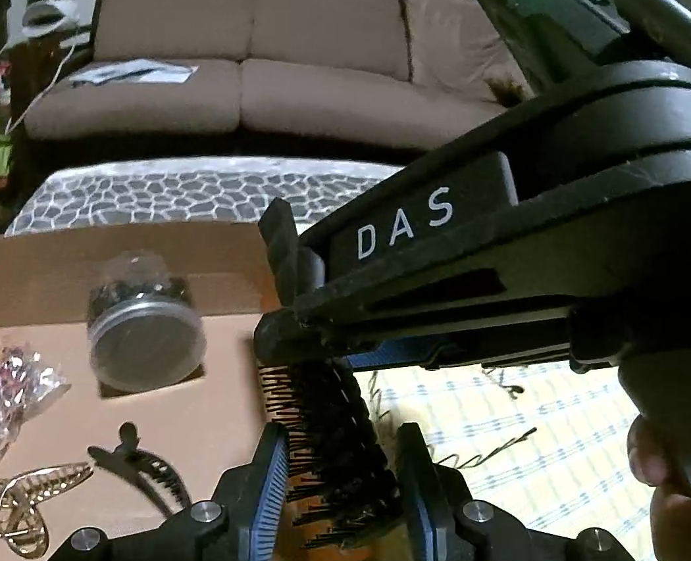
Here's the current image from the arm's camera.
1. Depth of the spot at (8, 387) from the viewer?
Close to 8.3in.
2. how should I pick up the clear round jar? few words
grip its sides gently, don't crush it
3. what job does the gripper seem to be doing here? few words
sorting hair accessories into a box
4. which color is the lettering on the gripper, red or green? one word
White
